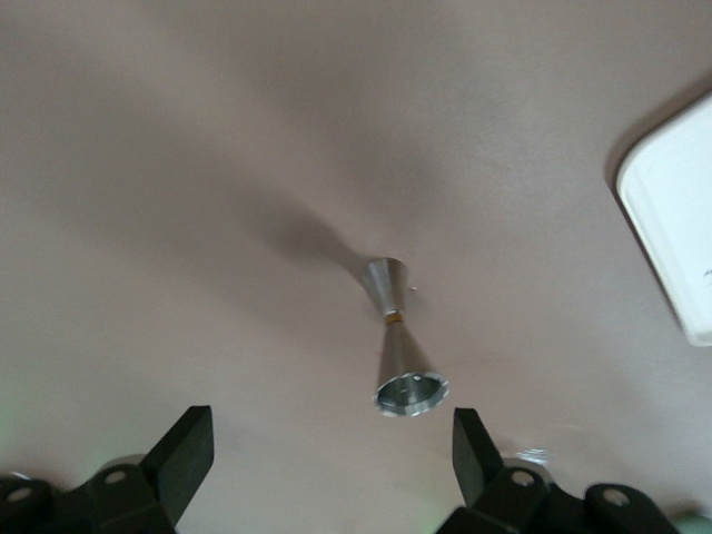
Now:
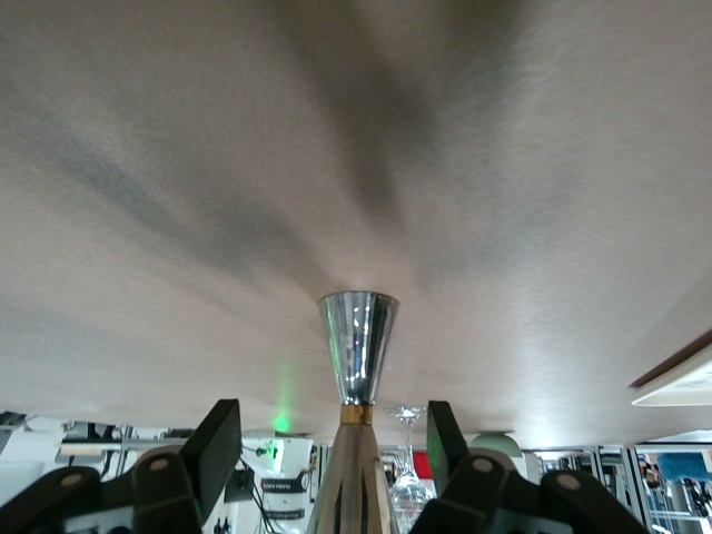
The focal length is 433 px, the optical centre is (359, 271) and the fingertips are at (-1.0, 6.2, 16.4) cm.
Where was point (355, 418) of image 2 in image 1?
[392, 319]
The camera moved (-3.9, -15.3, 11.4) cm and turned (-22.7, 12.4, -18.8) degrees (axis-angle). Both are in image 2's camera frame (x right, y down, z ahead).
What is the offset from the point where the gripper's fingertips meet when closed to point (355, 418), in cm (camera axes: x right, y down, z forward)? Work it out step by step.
Match in image 1: (392, 319)
Lens distortion: small
Corrected for the turn = (392, 319) rotated by (22.7, -12.4, 18.8) degrees = (309, 139)
Shift in y = 139 - 418 = -279 px
Pixels from centre = 139 - 271 = -132 px
Depth = (focal length * move down - pixels from centre * move ahead) / shift = (433 * (-15.3) - (-132) * 11.4) / (-279) = (-6624.9 - (-1504.8)) / (-279) = -5120.1 / (-279) = 18.4 cm
Right of the camera = (x - centre x) * depth / focal length = (355 - 359) * 18.4 / 433 = -0.2 cm
Down from the camera = (y - centre y) * depth / focal length = (418 - 271) * 18.4 / 433 = 6.2 cm
Offset = (right, down, depth) - fingertips = (-0.2, 6.2, 18.4) - (-1.0, 6.2, 16.4) = (0.8, 0.0, 2.0) cm
Between the fingers? no
